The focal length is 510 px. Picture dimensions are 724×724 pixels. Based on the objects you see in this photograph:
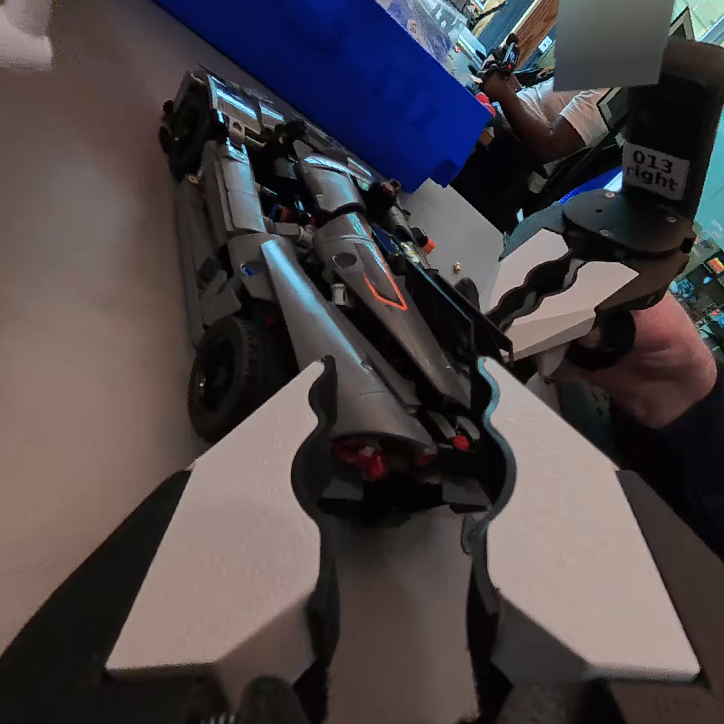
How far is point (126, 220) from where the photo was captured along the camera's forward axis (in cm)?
24.6

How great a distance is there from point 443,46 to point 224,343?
41.2cm

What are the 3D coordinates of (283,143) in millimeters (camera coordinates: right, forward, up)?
(-35, 263, 102)

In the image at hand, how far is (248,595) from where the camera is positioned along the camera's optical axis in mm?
69

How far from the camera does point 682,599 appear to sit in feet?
0.206

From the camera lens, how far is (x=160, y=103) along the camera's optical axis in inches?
13.10

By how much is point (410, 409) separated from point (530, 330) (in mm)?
120

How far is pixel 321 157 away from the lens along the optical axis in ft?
0.849

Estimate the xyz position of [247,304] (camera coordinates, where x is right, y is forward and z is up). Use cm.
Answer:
(-4.0, 19.5, 1.9)

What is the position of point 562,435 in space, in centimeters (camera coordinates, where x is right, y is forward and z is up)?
(4.1, 9.8, -1.5)

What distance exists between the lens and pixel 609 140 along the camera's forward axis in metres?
1.690

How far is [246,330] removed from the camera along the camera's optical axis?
0.583ft

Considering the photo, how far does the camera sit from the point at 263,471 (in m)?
0.093

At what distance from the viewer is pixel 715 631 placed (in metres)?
0.058

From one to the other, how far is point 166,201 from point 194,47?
207 millimetres
